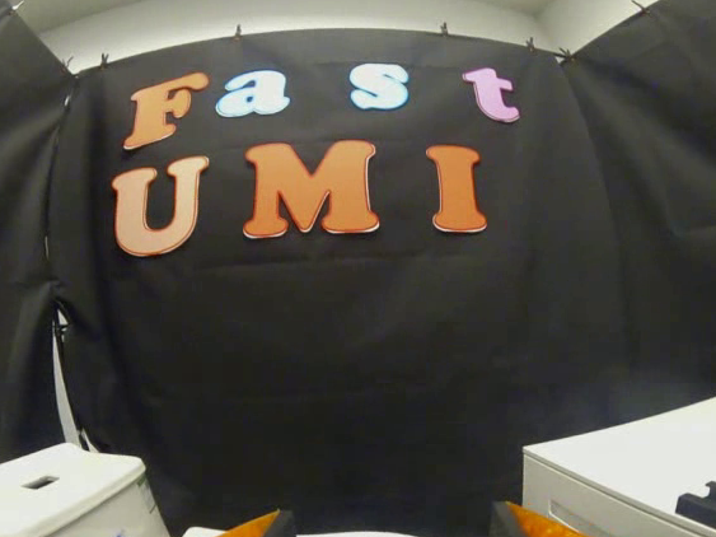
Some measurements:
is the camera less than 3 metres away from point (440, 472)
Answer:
Yes
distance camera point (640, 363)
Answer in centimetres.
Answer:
113.3 centimetres
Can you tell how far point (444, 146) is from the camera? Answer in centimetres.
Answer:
120.4 centimetres
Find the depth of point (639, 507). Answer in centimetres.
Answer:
32.4 centimetres
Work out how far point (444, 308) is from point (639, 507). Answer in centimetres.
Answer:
82.1 centimetres
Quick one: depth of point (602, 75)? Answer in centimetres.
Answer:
127.9 centimetres
